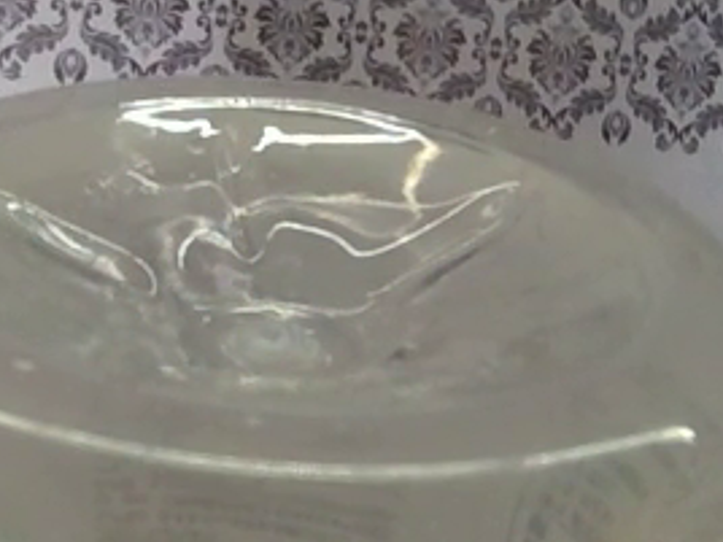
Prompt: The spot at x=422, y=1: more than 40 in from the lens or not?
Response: No

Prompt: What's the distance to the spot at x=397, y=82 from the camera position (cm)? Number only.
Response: 45.6

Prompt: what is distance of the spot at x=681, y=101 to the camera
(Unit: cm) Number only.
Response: 48.7

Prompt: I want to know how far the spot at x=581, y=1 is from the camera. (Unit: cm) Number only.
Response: 46.9

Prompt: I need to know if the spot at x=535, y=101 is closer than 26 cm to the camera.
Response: No

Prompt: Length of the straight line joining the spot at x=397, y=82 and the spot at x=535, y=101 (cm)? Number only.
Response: 6.2

